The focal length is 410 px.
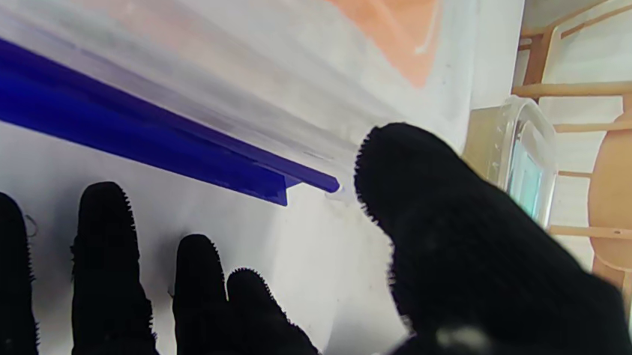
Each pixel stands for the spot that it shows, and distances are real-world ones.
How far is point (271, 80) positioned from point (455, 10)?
23.5 centimetres

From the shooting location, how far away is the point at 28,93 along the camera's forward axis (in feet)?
0.341

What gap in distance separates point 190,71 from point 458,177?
12.2 centimetres

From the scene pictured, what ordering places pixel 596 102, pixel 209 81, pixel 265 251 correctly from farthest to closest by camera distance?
pixel 596 102
pixel 265 251
pixel 209 81

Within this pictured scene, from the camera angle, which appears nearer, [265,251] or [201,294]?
[201,294]

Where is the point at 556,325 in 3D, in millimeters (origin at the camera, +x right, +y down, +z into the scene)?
(27, 17, 54)

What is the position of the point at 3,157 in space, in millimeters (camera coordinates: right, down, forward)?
(-91, -6, 105)

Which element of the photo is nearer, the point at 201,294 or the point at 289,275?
the point at 201,294

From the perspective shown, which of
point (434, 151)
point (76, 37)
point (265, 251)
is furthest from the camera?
point (265, 251)

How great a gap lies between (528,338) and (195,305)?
9.0cm

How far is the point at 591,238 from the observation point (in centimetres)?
47.5

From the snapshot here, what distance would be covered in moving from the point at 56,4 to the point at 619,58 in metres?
0.613

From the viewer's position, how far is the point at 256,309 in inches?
4.54

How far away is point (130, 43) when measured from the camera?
136 millimetres

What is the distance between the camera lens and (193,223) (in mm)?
161

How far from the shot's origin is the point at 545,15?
633 mm

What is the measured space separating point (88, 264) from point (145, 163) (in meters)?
0.051

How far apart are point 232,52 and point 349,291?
159 millimetres

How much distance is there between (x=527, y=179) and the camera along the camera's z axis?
1.078 ft

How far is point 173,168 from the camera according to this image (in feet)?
0.487

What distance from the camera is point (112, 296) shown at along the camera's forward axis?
89 millimetres

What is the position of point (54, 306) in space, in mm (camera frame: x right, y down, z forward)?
(-84, 42, 120)

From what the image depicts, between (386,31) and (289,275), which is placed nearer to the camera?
(289,275)
